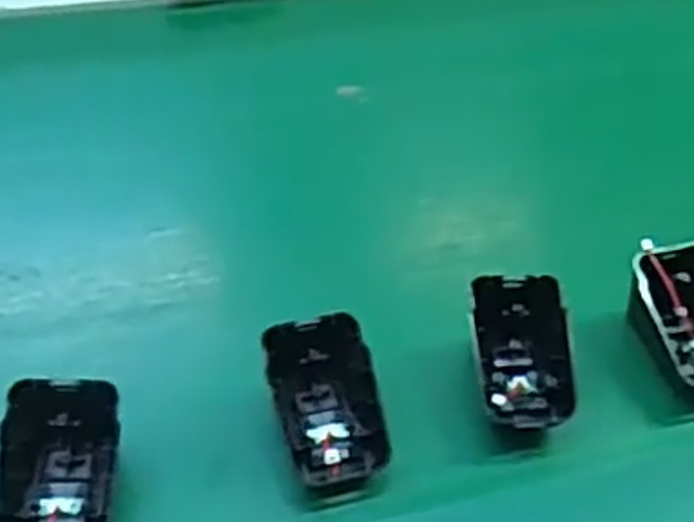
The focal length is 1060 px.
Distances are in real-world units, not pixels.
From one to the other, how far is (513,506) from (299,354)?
0.361ft

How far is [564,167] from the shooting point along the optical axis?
0.888 metres

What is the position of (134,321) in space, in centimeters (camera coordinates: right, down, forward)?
(-9.9, 2.9, 50.3)

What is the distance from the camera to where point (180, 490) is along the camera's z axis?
45.0 cm

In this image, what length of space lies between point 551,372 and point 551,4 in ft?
1.443

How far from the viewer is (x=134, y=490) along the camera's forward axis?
0.449m

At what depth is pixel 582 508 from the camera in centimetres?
43.6

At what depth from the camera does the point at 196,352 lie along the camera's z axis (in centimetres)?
49.7

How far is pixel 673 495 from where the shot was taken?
1.461 feet

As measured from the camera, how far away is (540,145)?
34.40 inches

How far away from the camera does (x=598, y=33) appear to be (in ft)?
2.782

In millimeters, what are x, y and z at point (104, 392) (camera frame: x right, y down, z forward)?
(-95, 52, 420)

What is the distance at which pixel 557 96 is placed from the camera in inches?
34.00

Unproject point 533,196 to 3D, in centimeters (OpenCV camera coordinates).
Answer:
(15.7, -5.4, 89.0)
